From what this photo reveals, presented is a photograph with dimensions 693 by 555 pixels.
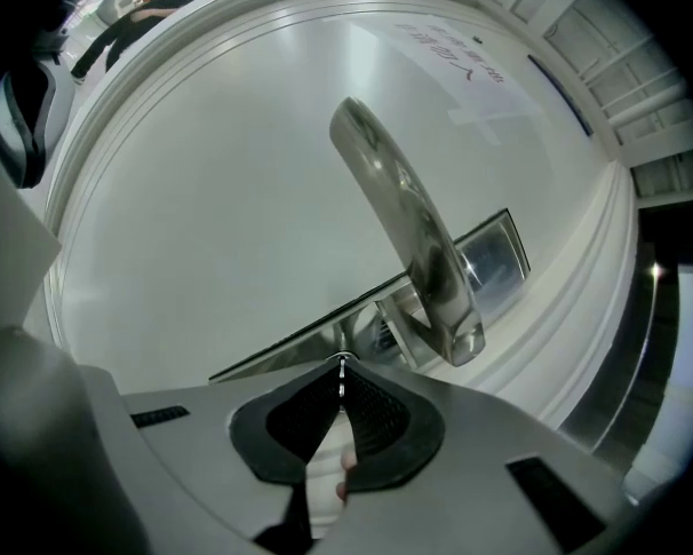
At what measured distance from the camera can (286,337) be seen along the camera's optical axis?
13.3 cm

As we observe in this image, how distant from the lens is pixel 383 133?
2.30 inches

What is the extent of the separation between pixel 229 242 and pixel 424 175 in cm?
17.7

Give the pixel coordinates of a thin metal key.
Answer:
(342, 374)

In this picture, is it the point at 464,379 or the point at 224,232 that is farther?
the point at 224,232

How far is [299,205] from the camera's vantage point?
0.423ft

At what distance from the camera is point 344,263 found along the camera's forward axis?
0.430ft

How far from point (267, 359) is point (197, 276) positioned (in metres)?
0.100

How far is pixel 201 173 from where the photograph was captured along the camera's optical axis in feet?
0.407

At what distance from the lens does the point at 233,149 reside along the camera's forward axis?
124 mm

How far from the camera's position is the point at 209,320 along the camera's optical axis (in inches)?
5.19

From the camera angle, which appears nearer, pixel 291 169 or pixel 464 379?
pixel 464 379

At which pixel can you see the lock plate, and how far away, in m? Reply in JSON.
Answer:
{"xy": [484, 264], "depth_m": 0.125}

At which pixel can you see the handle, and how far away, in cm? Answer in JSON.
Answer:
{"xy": [409, 226], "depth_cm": 6.5}

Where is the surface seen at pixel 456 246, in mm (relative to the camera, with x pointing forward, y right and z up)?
(127, 90, 25)

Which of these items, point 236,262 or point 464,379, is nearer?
point 464,379

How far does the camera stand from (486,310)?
0.126m

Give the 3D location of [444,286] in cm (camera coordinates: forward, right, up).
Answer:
(6.5, 4.0, -0.4)

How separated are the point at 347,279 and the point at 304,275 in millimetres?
33
